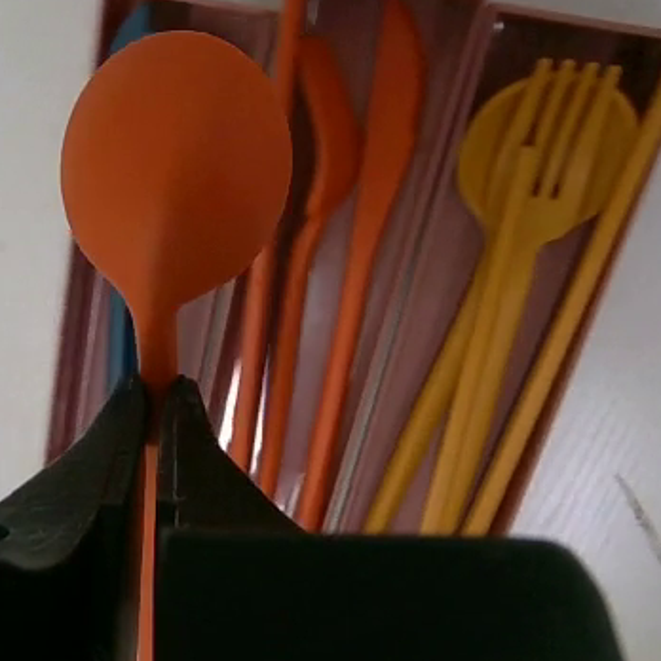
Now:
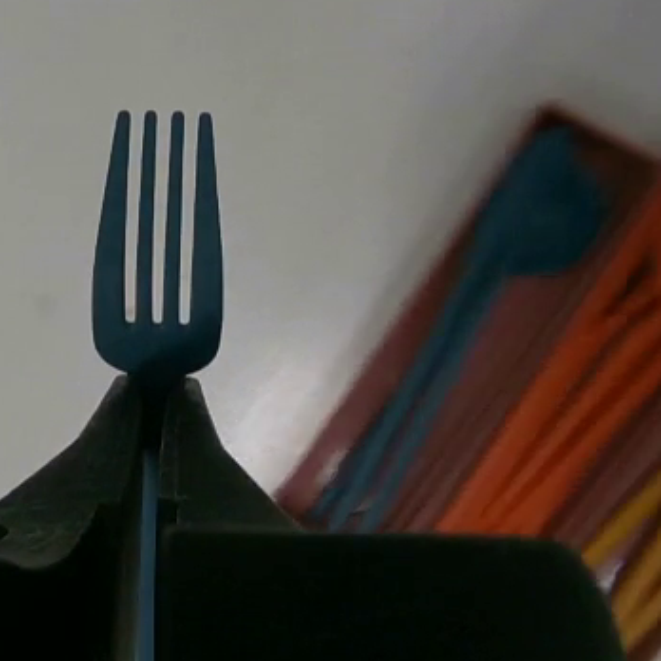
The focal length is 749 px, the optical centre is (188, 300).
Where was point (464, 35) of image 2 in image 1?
out of view
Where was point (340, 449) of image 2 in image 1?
hidden
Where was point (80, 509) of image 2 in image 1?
on the gripper
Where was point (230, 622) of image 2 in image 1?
on the gripper
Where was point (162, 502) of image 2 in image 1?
on the gripper
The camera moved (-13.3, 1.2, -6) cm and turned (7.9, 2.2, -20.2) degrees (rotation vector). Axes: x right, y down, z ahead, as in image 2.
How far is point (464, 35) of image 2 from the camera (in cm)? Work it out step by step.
In image 1: out of view, so can't triangulate
Depth: about 28.9 cm
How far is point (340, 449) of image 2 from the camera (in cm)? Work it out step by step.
In image 1: hidden, so can't triangulate
Depth: about 31.5 cm
